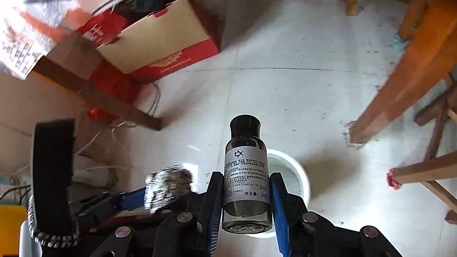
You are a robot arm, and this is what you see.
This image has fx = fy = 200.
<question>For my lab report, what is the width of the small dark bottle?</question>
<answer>24 millimetres</answer>
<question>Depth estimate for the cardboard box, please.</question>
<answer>576 millimetres</answer>
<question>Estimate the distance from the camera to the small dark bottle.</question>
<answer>94 millimetres</answer>
